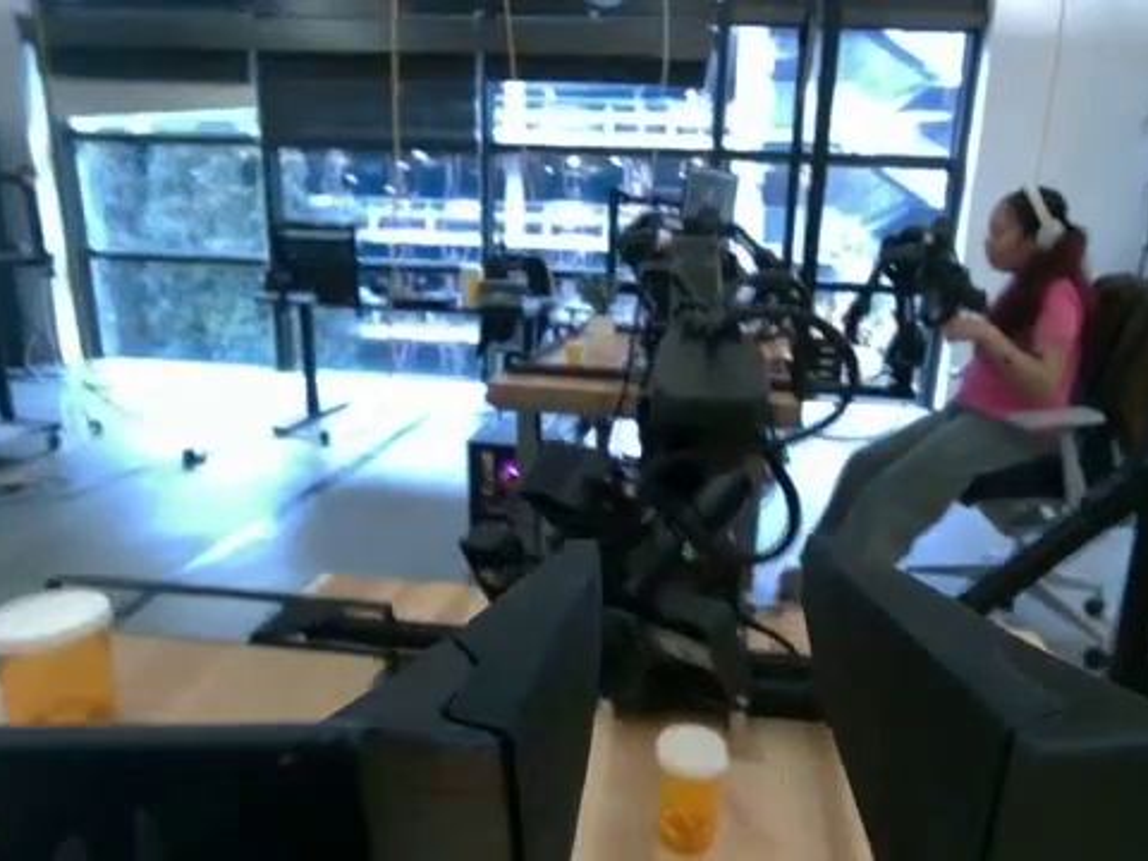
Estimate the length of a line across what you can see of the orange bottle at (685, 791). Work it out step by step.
Real size ~ 4.1 cm
Edge pixels: (658, 791), (723, 791)
Apparent size = 723 - 658 = 65 px
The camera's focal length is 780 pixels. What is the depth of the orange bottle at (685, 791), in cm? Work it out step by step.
Distance from the camera = focal length * real size / apparent size = 780 * 4.1 / 65 = 49.2 cm
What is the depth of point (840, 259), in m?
4.27
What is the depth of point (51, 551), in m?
2.66
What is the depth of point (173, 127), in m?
4.33
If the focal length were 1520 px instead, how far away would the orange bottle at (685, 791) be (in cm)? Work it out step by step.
Distance from the camera = focal length * real size / apparent size = 1520 * 4.1 / 65 = 95.9 cm
